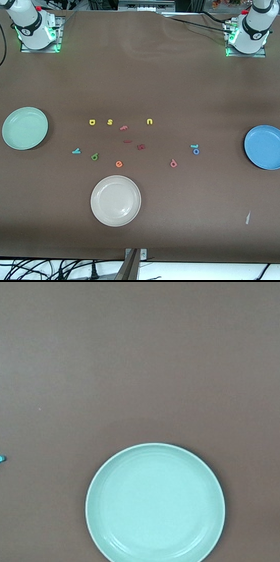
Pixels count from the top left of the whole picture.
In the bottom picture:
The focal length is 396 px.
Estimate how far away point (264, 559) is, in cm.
60.0
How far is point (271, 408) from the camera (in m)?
0.562
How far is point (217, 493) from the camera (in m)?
0.562
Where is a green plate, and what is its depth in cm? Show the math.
Position in the image: (155, 509)
Endpoints: (85, 510), (225, 510)
Apparent size = 225 - 85 = 140 px
True size: about 20.0 cm
Depth = focal length * true size / apparent size = 396 * 20.0 / 140 = 56.6 cm
